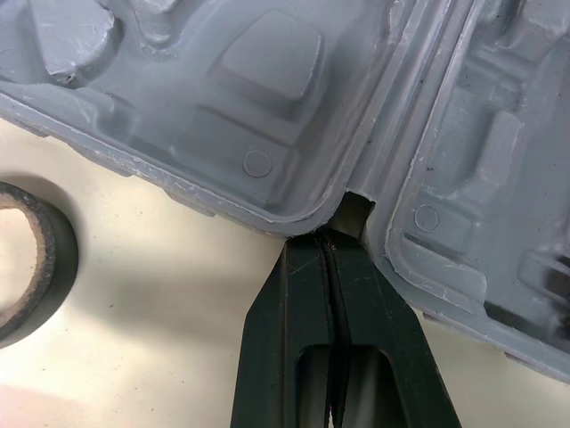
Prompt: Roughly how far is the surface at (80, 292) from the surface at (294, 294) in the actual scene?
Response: 64 millimeters

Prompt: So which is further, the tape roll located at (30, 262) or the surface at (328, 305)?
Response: the tape roll located at (30, 262)

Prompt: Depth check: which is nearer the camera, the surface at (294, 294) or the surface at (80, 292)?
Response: the surface at (294, 294)

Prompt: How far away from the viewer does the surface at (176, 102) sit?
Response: 97 millimeters

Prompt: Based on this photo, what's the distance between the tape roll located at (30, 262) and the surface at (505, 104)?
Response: 151 millimeters

